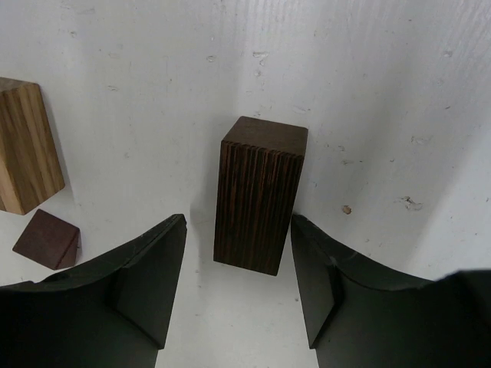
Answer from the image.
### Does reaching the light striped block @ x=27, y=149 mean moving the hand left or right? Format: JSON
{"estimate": "left"}

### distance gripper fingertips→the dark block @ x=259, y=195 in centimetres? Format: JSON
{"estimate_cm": 4.1}

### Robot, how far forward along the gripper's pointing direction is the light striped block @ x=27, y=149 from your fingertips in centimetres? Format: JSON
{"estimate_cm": 2.3}

